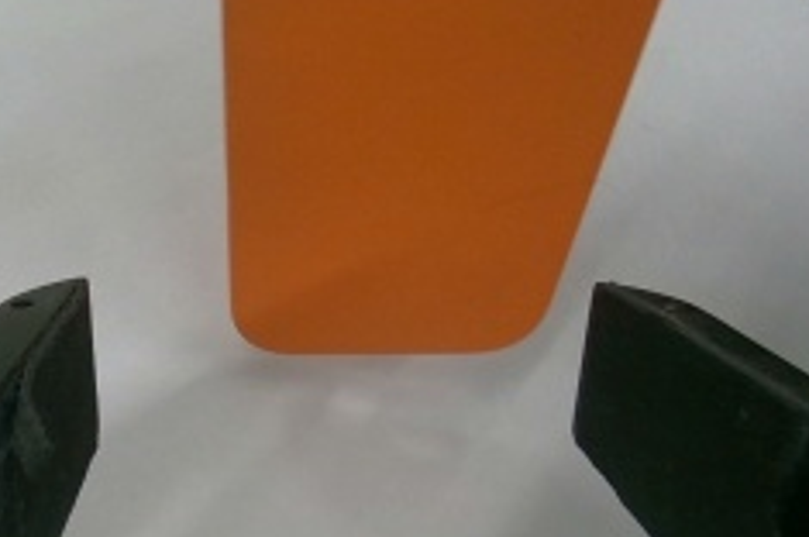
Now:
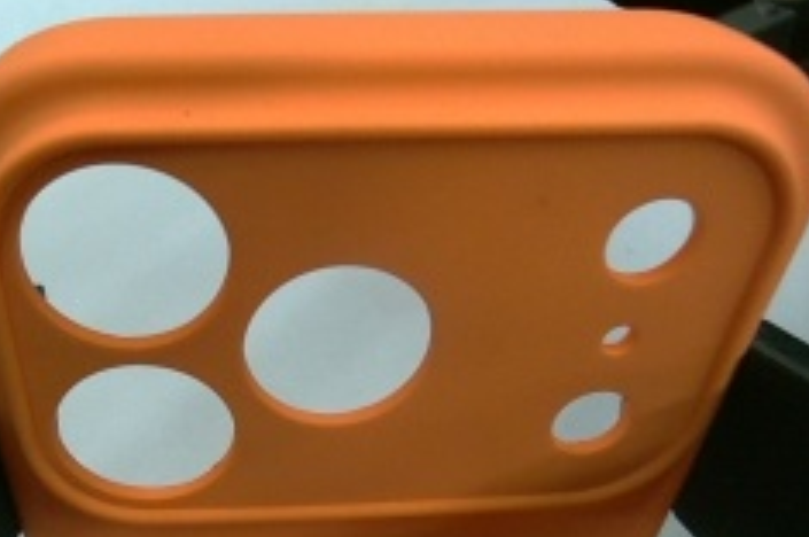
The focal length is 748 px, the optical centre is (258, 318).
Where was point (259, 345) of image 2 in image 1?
hidden
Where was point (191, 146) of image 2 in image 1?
moved
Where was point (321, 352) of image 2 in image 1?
hidden
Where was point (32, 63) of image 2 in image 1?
out of view
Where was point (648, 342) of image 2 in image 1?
moved
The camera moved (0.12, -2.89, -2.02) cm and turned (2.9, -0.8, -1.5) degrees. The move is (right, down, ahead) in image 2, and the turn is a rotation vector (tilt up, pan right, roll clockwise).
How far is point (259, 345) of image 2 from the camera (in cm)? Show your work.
Same point in image 1: hidden, so can't triangulate
Depth ≈ 24.8 cm
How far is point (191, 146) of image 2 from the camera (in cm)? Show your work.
Same point in image 1: it moved, so can't triangulate
Depth ≈ 5.4 cm
